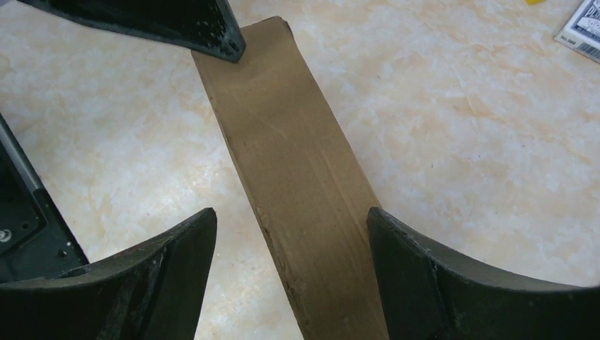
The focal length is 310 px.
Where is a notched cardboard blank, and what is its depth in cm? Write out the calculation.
Pixel: (309, 191)
Endpoints: (252, 208), (359, 165)
Apparent size = sqrt((359 - 252)^2 + (208 - 165)^2) = 115 px
True size ≈ 5.8 cm
Depth = focal length * true size / apparent size = 310 * 5.8 / 115 = 15.6 cm
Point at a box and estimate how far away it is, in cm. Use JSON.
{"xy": [578, 35], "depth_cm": 37.6}
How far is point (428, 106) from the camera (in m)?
0.373
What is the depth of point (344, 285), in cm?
14.2
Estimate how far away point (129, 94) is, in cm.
39.4
